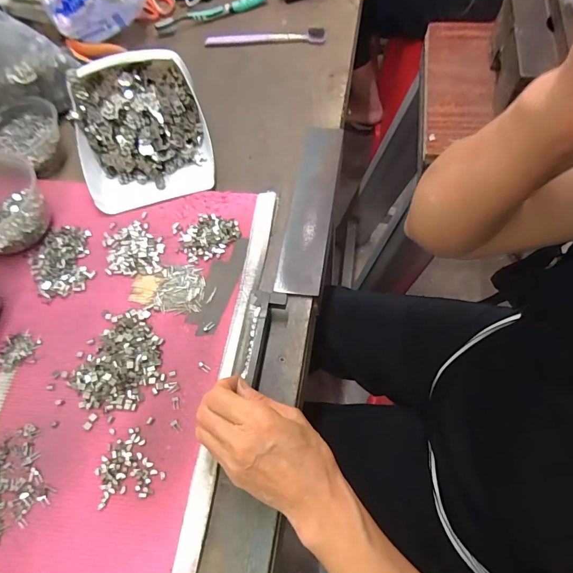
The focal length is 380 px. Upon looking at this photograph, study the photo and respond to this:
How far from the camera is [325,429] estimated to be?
0.52 metres

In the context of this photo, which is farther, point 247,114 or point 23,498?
point 247,114

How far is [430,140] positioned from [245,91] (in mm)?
269

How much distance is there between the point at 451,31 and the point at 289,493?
2.446ft

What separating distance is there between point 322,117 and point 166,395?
41.2 centimetres

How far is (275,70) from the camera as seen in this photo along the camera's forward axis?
607 mm

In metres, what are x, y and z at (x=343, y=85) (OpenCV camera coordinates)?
(0.081, -0.275, 0.579)

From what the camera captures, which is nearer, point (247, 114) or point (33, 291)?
point (33, 291)

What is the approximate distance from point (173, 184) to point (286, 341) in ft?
0.82

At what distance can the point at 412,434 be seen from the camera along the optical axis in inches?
19.86

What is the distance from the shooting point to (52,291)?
17.03 inches

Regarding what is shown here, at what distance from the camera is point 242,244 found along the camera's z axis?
0.44 meters

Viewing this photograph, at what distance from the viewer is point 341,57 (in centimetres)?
60.8

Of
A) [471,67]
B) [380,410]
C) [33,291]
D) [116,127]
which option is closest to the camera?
[33,291]

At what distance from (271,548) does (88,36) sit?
2.459 ft

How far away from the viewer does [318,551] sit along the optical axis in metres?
0.25

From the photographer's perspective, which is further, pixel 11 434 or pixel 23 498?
pixel 11 434

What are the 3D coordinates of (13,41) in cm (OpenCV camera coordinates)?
(-33.4, -29.3, 52.6)

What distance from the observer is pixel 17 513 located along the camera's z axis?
1.045 feet

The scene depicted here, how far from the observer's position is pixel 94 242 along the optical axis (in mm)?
462

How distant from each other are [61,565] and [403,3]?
1163 mm

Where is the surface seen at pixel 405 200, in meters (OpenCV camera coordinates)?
(0.204, -0.141, 0.675)

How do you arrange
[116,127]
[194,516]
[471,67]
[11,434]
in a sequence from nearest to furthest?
[194,516]
[11,434]
[116,127]
[471,67]
